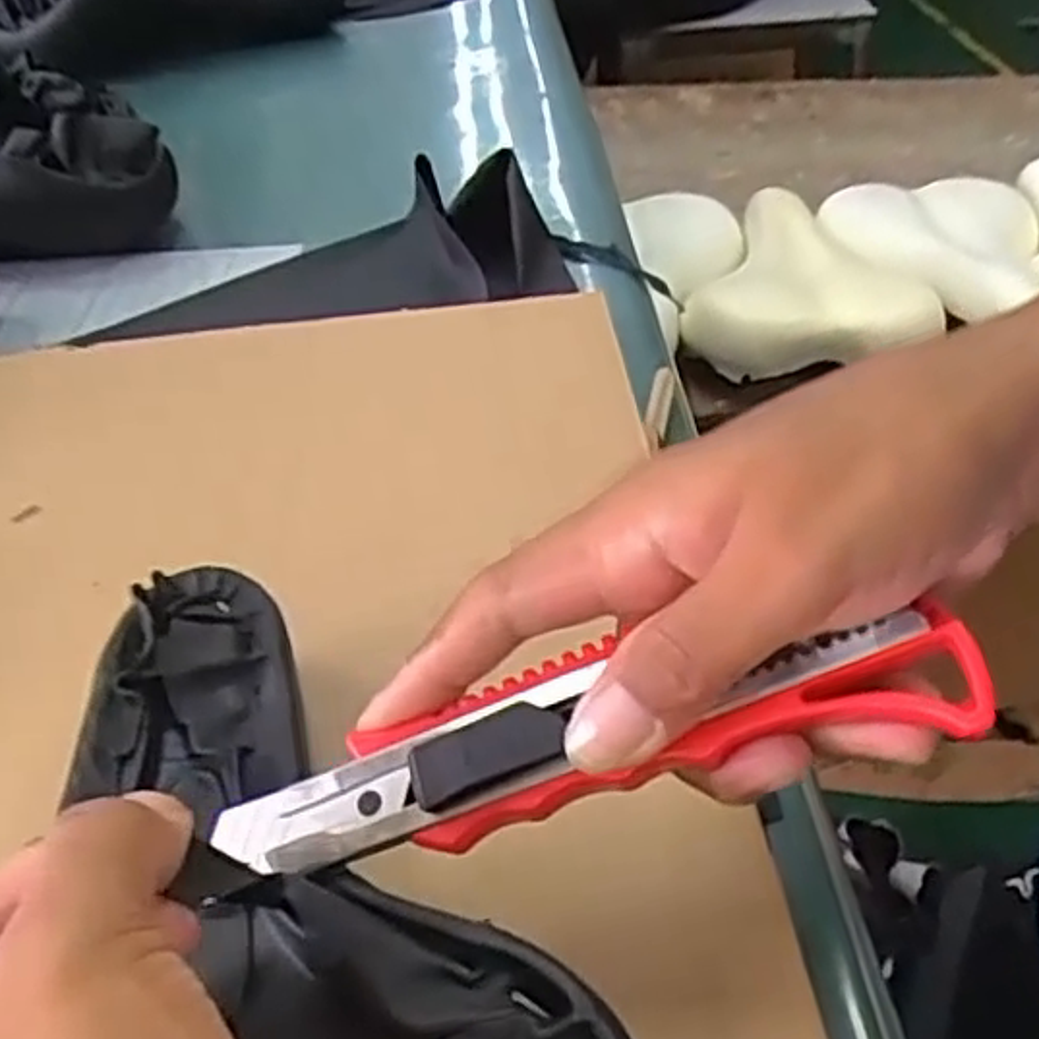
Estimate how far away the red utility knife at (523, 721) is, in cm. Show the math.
Edge pixels: (217, 819), (980, 647)
Physical span across the view ≈ 16.2 cm
Span in pixels = sqrt((980 - 217)^2 + (819 - 647)^2) = 782 px
Focal length ≈ 1100 px
Distance from the camera = focal length * physical span / span in pixels = 1100 * 16.2 / 782 = 22.8 cm
